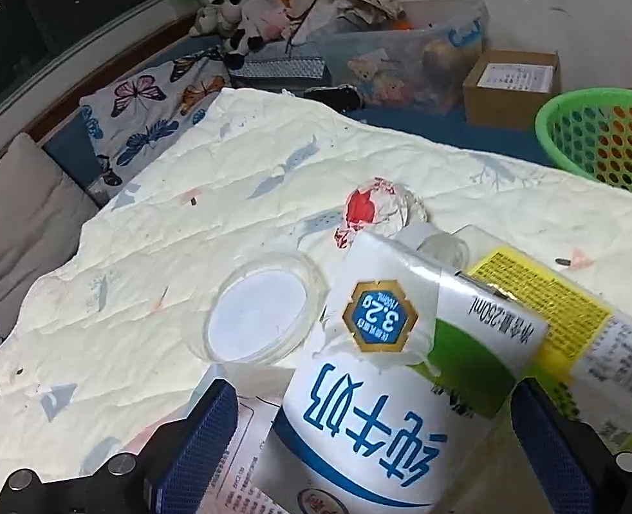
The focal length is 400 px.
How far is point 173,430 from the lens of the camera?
8.7 centimetres

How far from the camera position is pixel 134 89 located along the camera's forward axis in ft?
4.20

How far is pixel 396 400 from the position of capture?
0.345ft

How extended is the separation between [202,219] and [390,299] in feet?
0.96

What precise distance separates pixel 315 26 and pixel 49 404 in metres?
1.23

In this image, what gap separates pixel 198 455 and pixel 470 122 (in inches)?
37.05

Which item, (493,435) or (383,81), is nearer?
(493,435)

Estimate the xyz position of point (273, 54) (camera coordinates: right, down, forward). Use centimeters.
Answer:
(-17.7, -74.0, 132.1)

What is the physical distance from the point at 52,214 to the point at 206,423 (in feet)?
4.64

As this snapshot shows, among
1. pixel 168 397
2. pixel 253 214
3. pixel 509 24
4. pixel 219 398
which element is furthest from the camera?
pixel 509 24

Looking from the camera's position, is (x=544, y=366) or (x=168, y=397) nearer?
(x=544, y=366)

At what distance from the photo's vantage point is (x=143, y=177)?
466mm

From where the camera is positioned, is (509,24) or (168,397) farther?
(509,24)

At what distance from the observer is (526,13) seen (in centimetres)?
78.8

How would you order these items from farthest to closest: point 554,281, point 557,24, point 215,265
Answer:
1. point 557,24
2. point 215,265
3. point 554,281

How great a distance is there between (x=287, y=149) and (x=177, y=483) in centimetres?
35.9

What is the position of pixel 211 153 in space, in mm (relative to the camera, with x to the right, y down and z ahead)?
(-125, -121, 448)

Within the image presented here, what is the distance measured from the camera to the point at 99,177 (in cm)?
134.2

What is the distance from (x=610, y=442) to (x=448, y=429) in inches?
2.44

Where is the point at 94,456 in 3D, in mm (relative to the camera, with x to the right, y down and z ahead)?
(-164, 137, 225)

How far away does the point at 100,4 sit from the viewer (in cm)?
168.8

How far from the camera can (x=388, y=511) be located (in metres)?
0.10

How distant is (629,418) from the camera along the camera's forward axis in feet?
0.30
